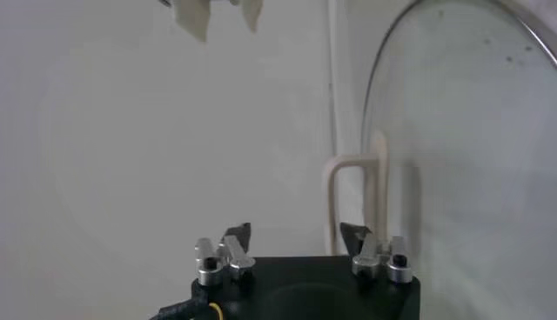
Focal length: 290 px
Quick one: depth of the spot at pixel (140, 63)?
57.8 centimetres
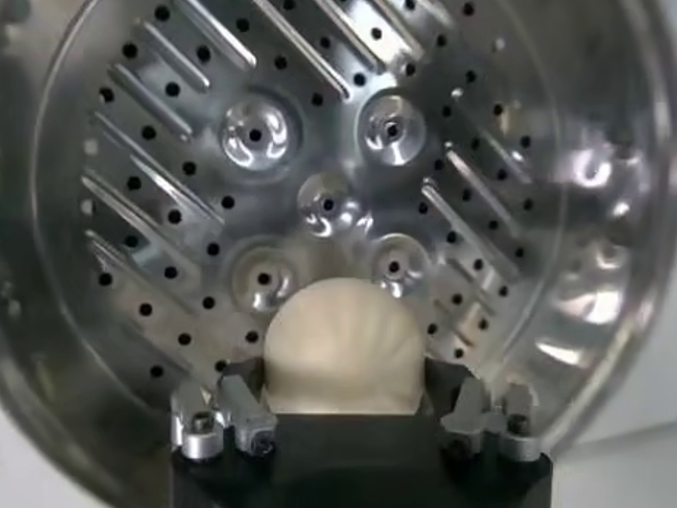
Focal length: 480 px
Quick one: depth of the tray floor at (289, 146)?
23.4 centimetres
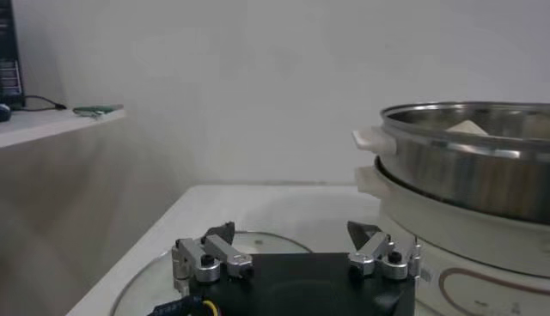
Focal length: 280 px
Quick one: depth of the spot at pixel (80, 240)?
84.5 centimetres
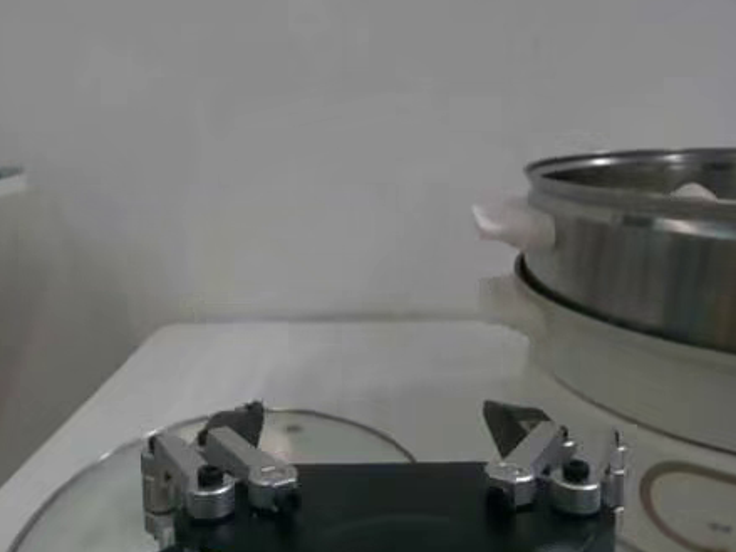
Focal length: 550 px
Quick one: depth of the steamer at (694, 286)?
26.8 centimetres
